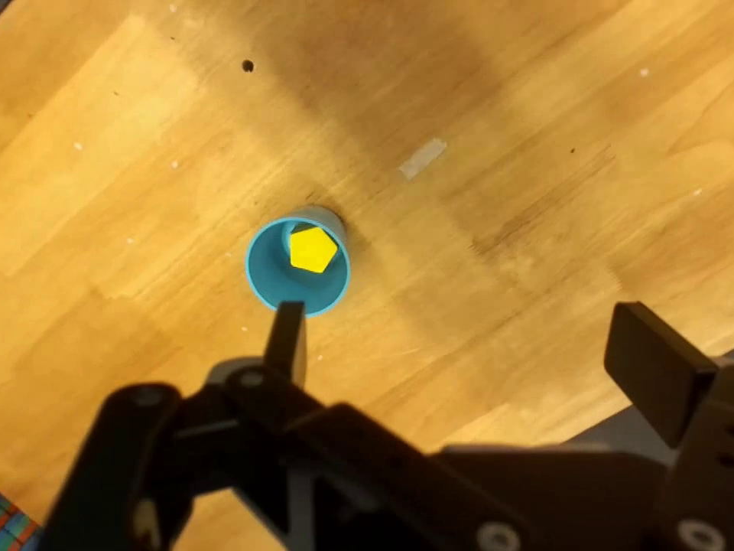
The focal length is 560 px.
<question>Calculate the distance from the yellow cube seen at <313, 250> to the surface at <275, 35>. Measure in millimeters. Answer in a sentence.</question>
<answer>The Euclidean distance from the yellow cube seen at <313, 250> to the surface at <275, 35> measures 170 millimeters.</answer>
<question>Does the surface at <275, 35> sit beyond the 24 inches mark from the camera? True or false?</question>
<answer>false</answer>
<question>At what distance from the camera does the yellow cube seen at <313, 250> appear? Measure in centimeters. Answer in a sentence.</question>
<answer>From the viewpoint of this photo, the yellow cube seen at <313, 250> is 45.9 centimeters away.</answer>
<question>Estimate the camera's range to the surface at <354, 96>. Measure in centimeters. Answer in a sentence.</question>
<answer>Seen from the camera, the surface at <354, 96> lies at a depth of 44.7 centimeters.</answer>
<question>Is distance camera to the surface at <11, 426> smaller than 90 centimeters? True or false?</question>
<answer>true</answer>
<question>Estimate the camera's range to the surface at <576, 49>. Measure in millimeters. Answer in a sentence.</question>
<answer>The surface at <576, 49> lies at roughly 426 millimeters from the camera.</answer>
